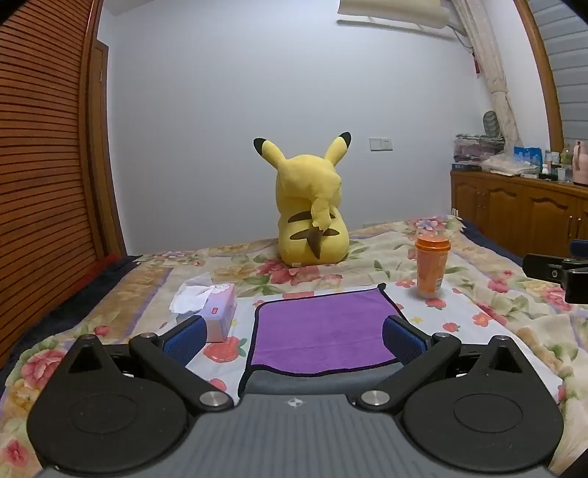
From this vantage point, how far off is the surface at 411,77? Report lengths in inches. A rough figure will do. approx. 64 in
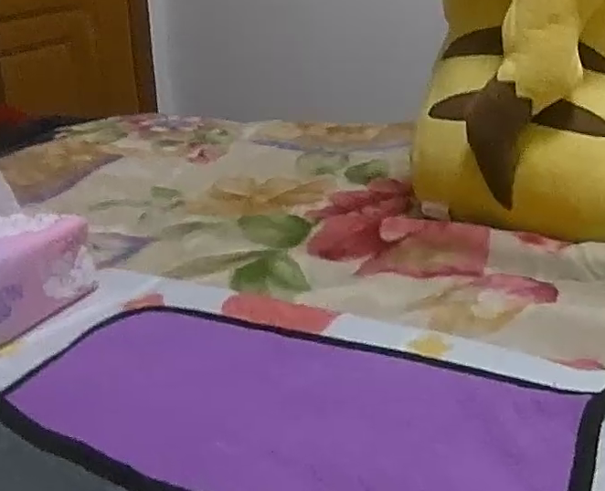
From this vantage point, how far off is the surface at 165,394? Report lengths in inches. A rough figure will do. approx. 13 in
